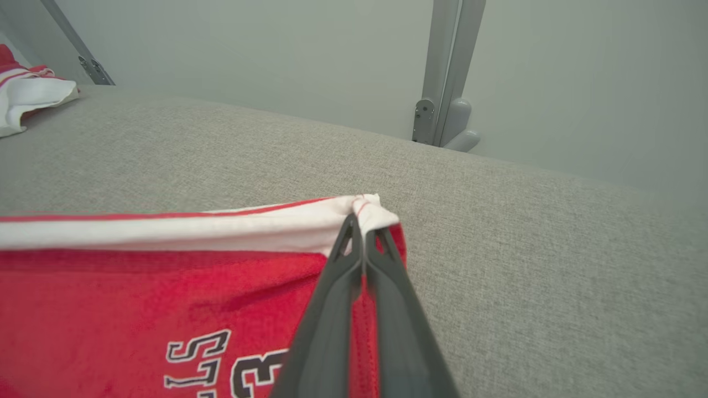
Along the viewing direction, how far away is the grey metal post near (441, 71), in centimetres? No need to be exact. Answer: About 41 cm from the camera.
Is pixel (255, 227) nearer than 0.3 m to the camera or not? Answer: Yes.
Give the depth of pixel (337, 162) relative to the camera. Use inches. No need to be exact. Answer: Close to 8 in.
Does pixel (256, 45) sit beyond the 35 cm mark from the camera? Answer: Yes.
